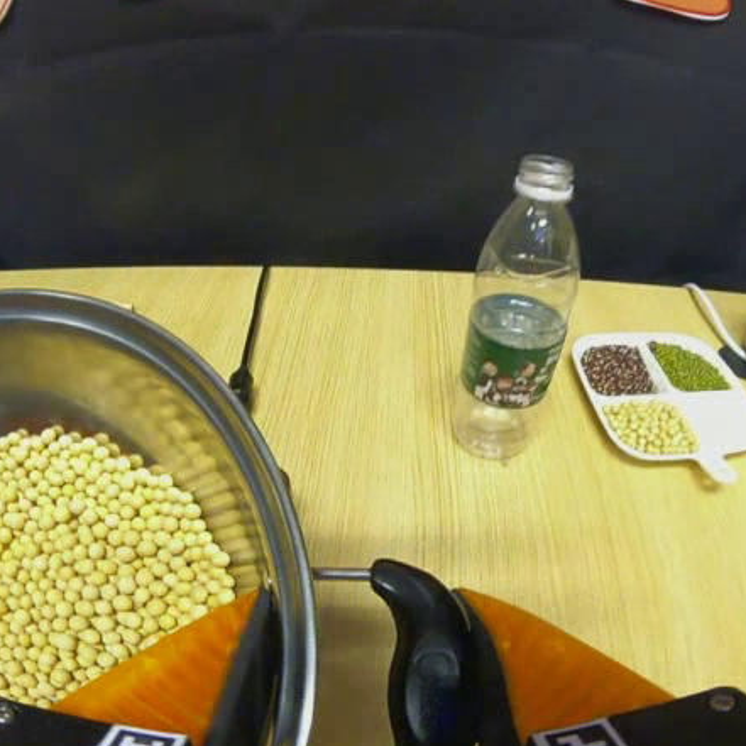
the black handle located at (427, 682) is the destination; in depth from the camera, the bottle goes closer
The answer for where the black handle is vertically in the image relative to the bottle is down.
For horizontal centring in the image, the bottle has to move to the left.
